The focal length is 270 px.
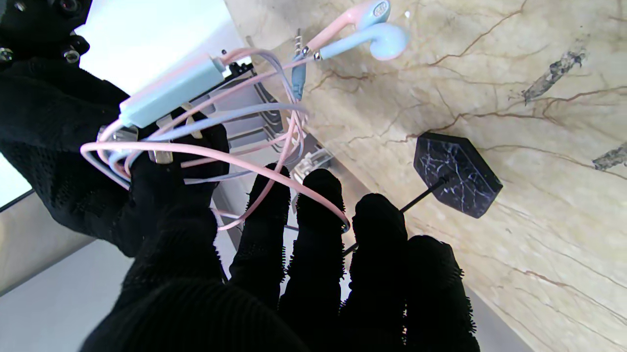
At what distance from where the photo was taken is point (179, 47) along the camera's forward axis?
1373mm

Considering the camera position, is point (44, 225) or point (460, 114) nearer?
point (460, 114)

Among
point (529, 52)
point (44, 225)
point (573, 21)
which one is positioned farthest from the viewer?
point (44, 225)

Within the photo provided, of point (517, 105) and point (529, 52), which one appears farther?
point (517, 105)

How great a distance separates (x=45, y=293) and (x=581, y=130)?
96.5 cm

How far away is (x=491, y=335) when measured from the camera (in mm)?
398

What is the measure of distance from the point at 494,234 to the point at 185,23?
155.1 cm

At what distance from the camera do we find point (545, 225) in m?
0.212

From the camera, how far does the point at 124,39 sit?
1240 mm

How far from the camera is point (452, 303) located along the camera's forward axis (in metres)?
0.092

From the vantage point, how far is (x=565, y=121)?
157 millimetres

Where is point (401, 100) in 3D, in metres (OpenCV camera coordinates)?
(0.102, -0.090, 0.285)

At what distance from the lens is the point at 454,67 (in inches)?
8.01

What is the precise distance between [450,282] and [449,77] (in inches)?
7.13

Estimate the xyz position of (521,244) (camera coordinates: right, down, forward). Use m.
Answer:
(0.203, 0.056, 0.250)

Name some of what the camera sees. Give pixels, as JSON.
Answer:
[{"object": "inline remote", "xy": [171, 90]}, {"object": "earbuds", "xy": [379, 34]}]

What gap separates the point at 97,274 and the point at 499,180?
80.6 cm

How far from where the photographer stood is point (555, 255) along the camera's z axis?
8.67 inches
